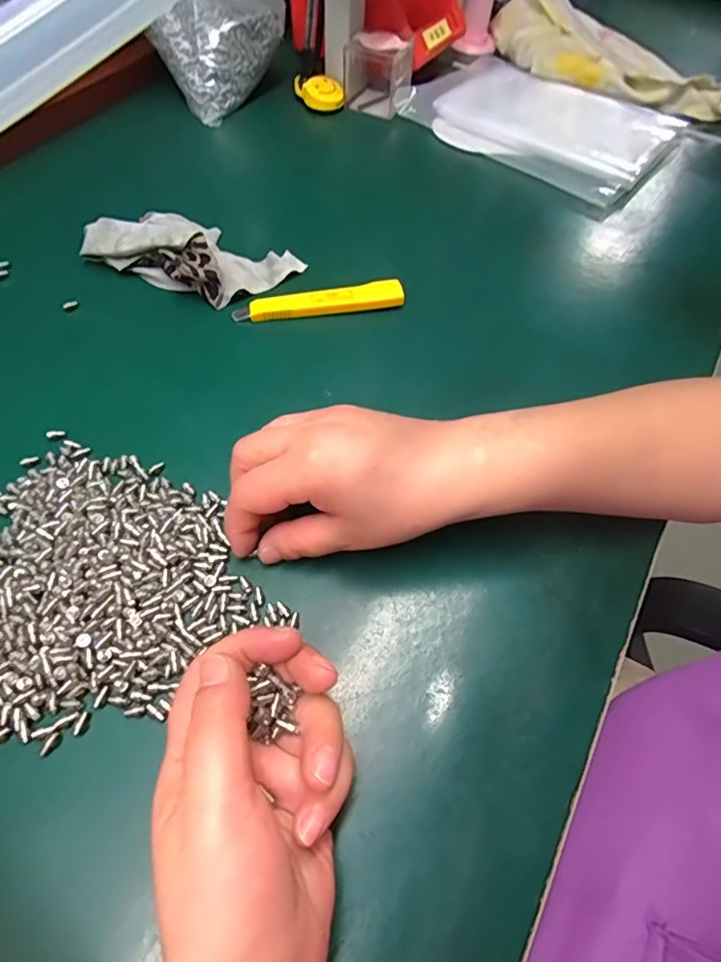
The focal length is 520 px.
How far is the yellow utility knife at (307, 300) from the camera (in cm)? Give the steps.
Opposite edges: (231, 314), (404, 292)
Physical span across the view ≈ 12.9 cm
Span in pixels = √((404 - 231)² + (314 - 292)²) = 174 px
Distance = focal length · physical span / span in pixels = 520 · 12.9 / 174 = 38.6 cm
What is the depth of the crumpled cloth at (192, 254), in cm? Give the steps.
Opposite edges: (85, 225), (273, 289)
Physical span across the view ≈ 15.2 cm
Span in pixels = √((273 - 85)² + (289 - 225)²) = 199 px
Distance = focal length · physical span / span in pixels = 520 · 15.2 / 199 = 39.7 cm
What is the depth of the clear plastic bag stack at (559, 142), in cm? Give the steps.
Opposite edges: (418, 86), (654, 168)
Physical span across the view ≈ 26.6 cm
Span in pixels = √((654 - 418)² + (168 - 86)²) = 250 px
Distance = focal length · physical span / span in pixels = 520 · 26.6 / 250 = 55.3 cm
